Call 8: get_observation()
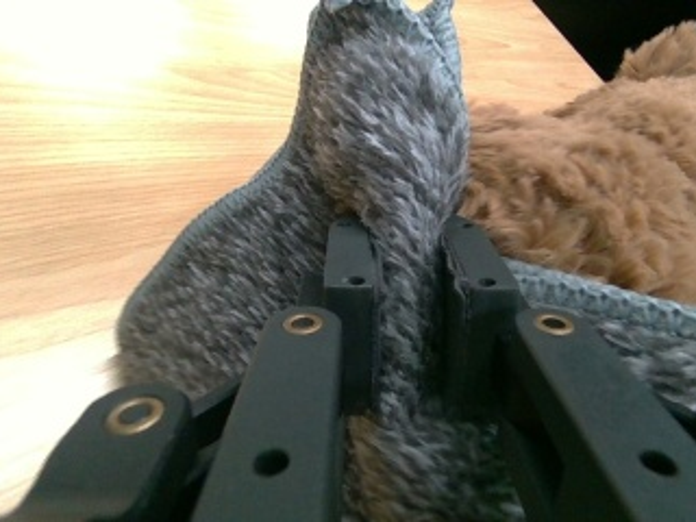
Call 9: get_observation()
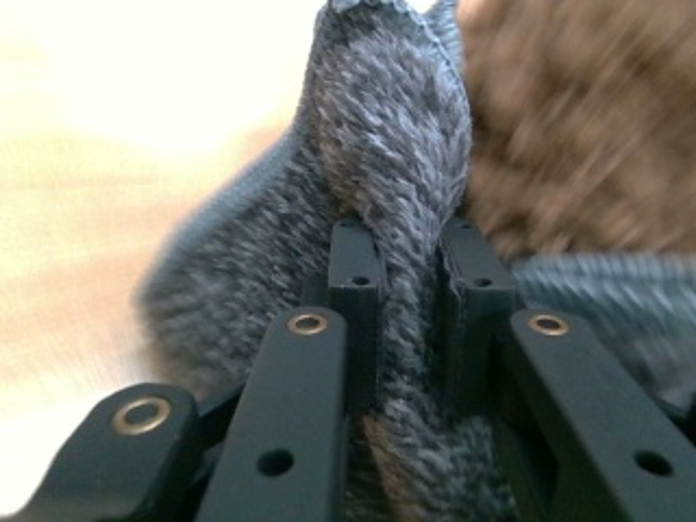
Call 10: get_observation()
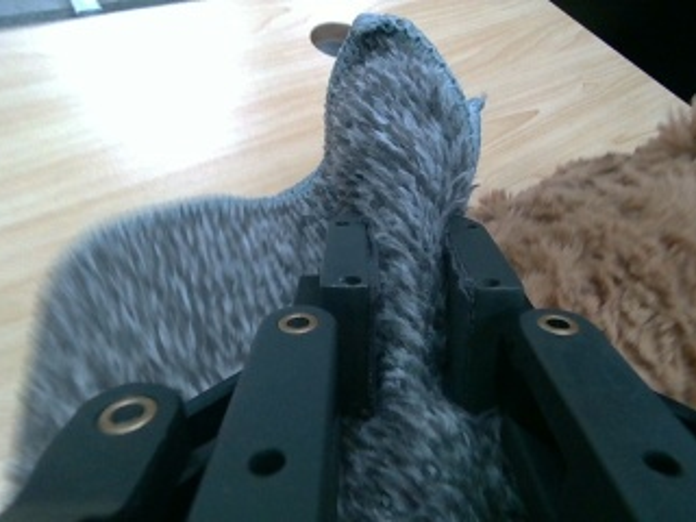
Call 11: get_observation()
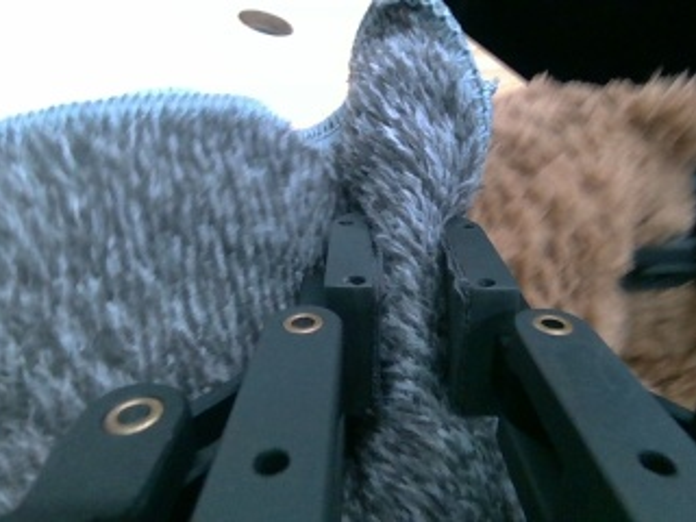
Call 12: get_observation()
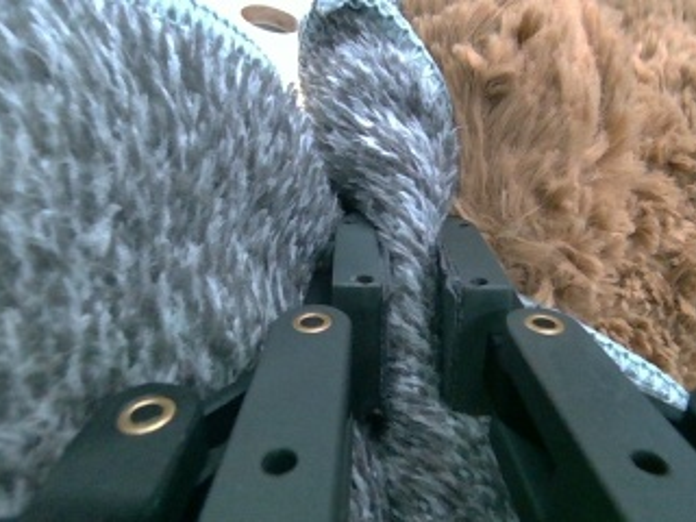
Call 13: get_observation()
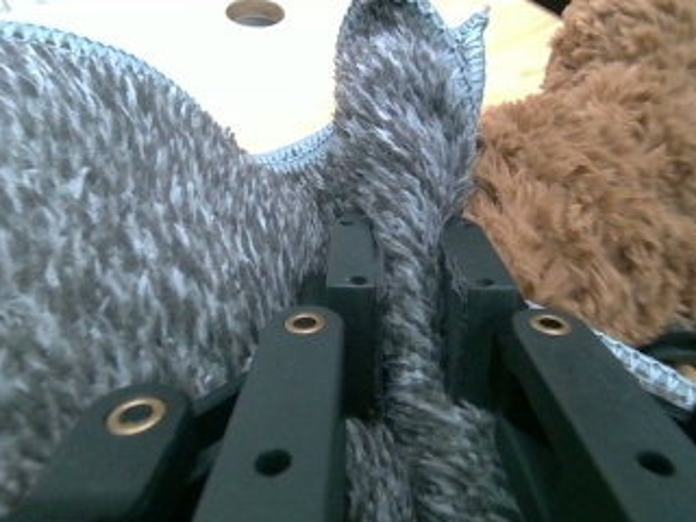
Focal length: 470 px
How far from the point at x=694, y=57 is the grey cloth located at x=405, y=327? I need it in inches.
In the real scene, the grey cloth located at x=405, y=327 and the point at x=694, y=57 are separated by 6.2in, point to point.
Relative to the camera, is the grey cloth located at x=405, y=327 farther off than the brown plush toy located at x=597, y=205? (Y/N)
N
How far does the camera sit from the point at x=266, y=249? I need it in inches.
The point at x=266, y=249 sits 4.4in from the camera.
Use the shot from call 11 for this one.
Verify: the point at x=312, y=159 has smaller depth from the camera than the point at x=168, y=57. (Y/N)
Y
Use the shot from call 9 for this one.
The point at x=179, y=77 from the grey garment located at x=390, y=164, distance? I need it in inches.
The point at x=179, y=77 and the grey garment located at x=390, y=164 are 6.7in apart.
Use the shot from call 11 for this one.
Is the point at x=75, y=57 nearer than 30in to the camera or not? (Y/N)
Y
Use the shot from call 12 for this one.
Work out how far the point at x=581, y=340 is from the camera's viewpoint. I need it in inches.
The range from the camera to the point at x=581, y=340 is 2.8in.
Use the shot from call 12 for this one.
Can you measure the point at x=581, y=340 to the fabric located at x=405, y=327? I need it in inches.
A string stretched from the point at x=581, y=340 to the fabric located at x=405, y=327 would measure 1.3in.
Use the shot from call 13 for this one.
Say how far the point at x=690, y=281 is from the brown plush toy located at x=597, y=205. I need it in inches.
The Euclidean distance from the point at x=690, y=281 to the brown plush toy located at x=597, y=205 measures 1.7in.
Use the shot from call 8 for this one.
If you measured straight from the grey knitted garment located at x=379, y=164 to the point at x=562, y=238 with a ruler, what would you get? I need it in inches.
As the crow flies, the grey knitted garment located at x=379, y=164 to the point at x=562, y=238 is 2.1in.
